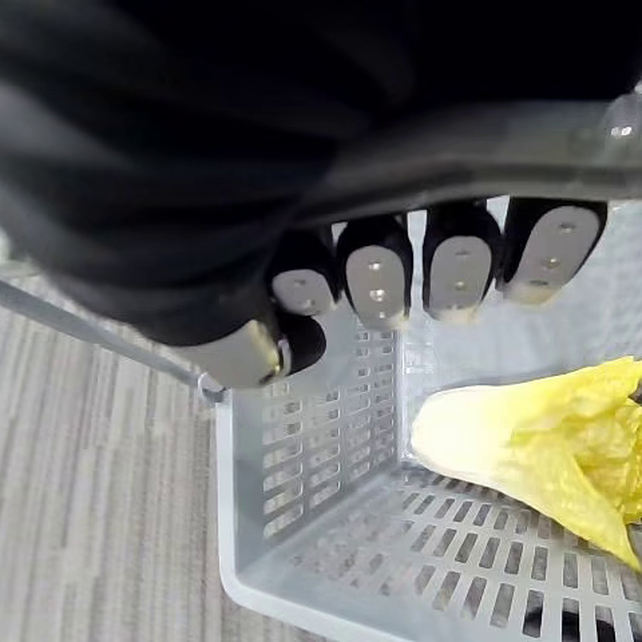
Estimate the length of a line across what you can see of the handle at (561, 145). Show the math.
Real size ≈ 1.3 cm
Endpoints: (556, 103), (567, 196)
Apparent size = √((567 - 556)² + (196 - 103)²) = 94 px
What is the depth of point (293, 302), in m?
0.10
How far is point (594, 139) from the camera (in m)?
0.06
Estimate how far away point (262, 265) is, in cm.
7.5
